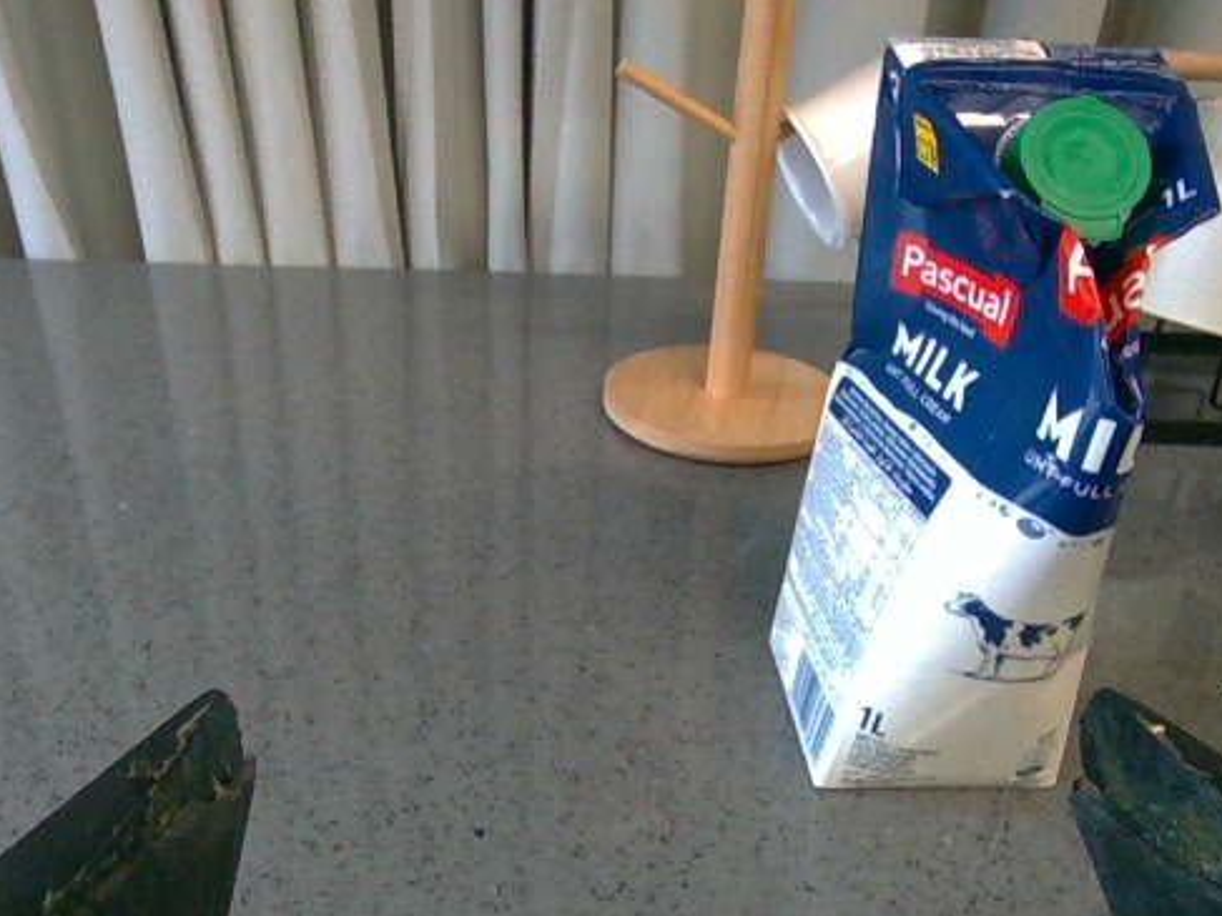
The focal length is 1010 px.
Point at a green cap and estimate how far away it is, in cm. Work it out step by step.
Position in the image: (1082, 154)
Edge pixels: (1034, 115), (1132, 205)
Apparent size = sqrt((1132 - 1034)**2 + (205 - 115)**2) = 133 px
Physical size ~ 2.9 cm
Distance from the camera = focal length * physical size / apparent size = 1010 * 2.9 / 133 = 22.0 cm
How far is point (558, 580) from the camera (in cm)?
39.2
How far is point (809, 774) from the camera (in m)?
0.30
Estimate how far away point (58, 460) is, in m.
0.47
